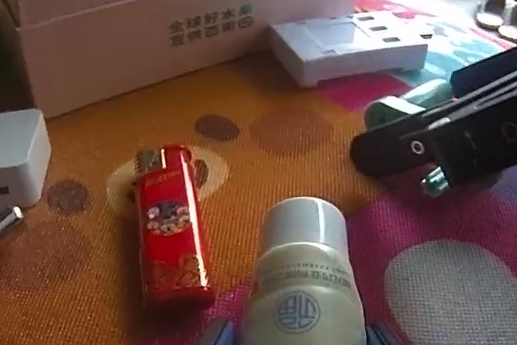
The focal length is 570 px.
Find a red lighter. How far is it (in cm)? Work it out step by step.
Pixel: (171, 230)
Endpoints: (137, 230), (200, 222)
Apparent size = sqrt((200 - 137)^2 + (230 - 222)^2) = 64 px
Real size ≈ 2.2 cm
Distance = focal length * real size / apparent size = 570 * 2.2 / 64 = 19.6 cm
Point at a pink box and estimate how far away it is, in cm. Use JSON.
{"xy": [173, 18], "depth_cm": 27.2}
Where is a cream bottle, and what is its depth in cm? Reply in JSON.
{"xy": [304, 329], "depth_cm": 12.8}
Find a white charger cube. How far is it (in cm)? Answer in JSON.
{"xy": [2, 158], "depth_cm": 20.4}
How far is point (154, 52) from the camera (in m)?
0.276
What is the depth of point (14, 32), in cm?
24.5
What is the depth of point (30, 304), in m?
0.178
